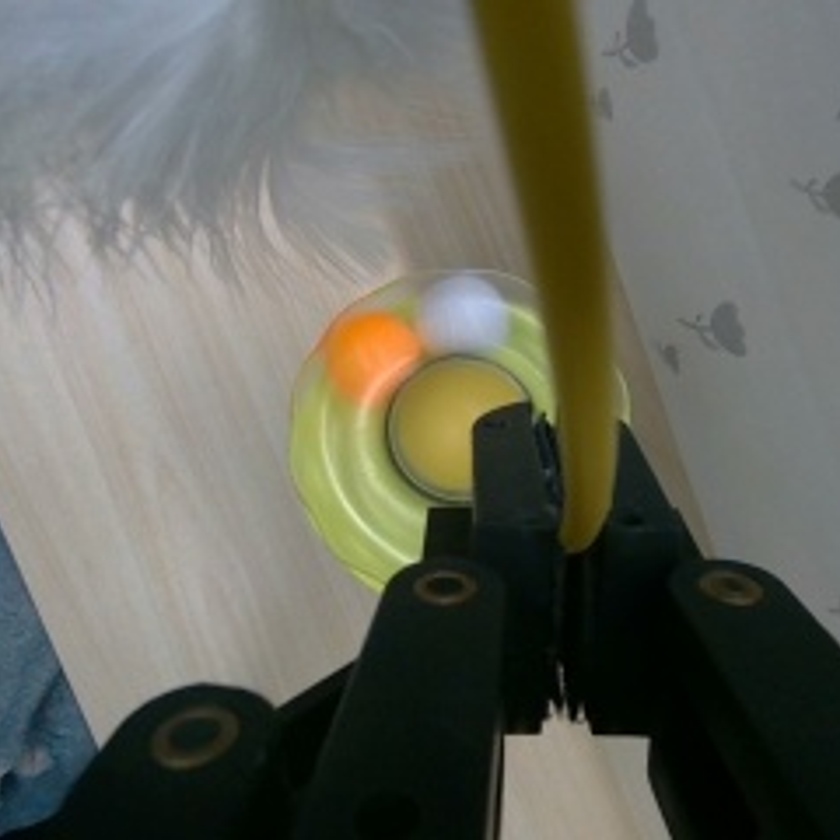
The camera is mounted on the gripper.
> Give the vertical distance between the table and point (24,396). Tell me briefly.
Its height is 0.000 m.
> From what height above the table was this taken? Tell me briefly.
It's 0.314 m up.
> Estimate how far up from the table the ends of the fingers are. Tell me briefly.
The drop is 0.204 m.
